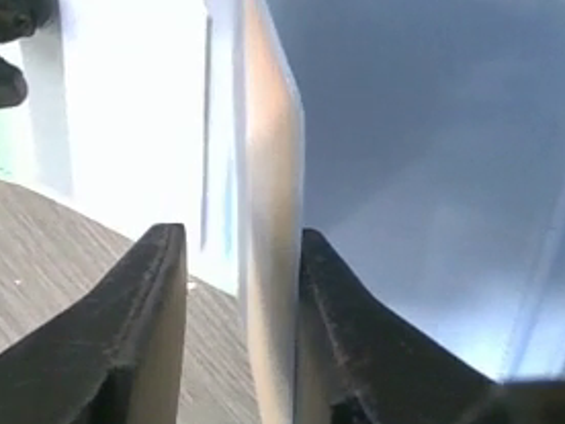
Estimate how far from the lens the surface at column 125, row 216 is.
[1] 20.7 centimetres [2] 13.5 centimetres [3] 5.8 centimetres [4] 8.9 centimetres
1
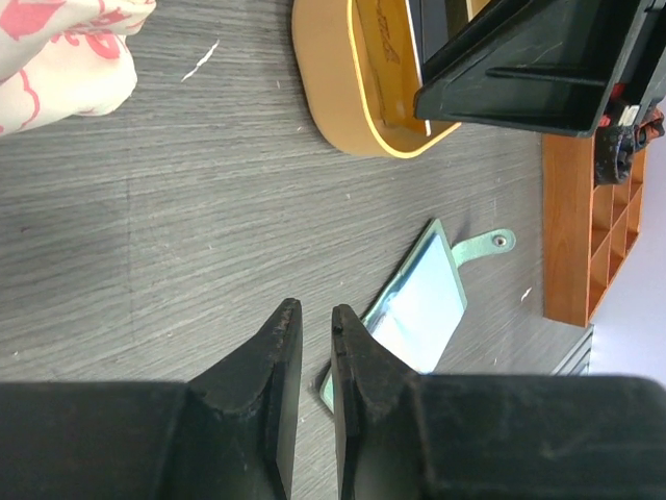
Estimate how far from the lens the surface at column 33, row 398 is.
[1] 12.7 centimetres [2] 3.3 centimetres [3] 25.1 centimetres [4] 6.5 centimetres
2
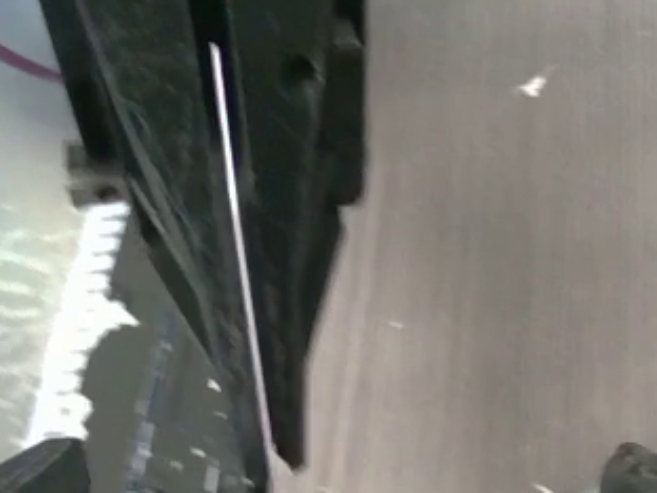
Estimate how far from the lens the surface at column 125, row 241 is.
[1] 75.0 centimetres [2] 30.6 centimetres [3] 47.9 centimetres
3
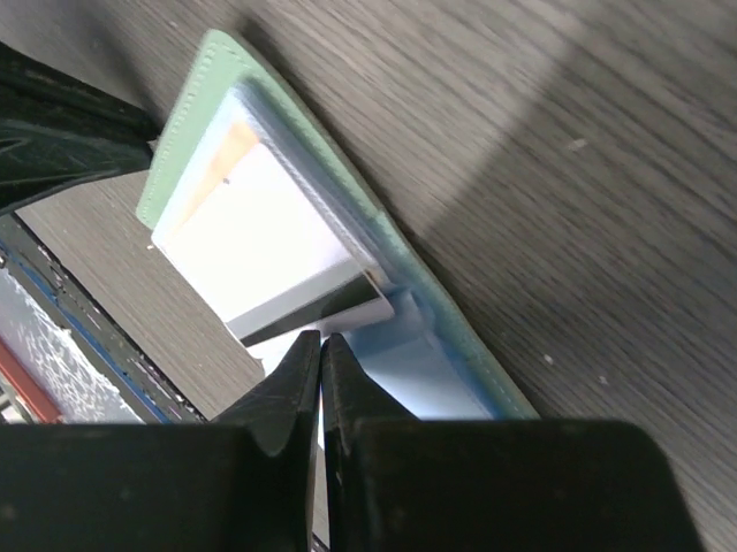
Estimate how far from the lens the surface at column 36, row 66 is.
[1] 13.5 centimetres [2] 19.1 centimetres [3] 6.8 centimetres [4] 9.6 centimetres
1
